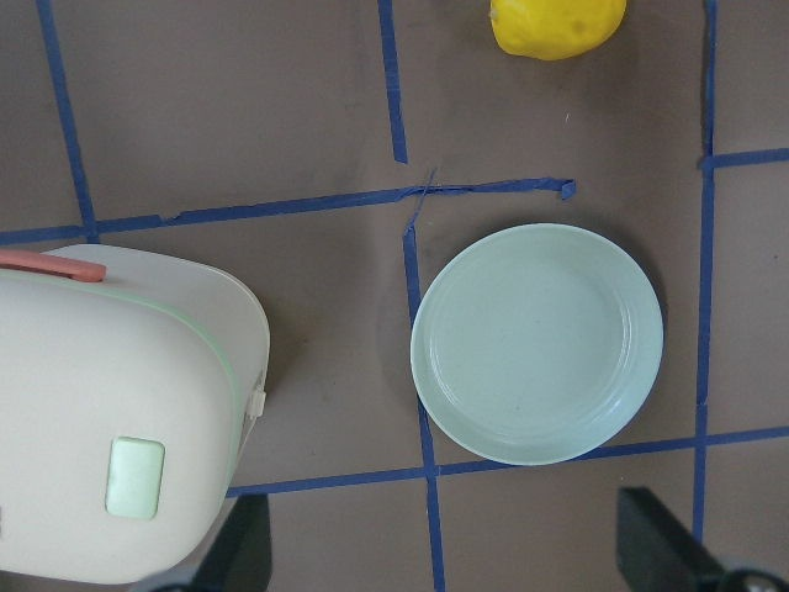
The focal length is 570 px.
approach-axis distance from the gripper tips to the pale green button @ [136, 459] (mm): 126
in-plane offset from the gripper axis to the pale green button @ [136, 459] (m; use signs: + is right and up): -0.145, -0.036
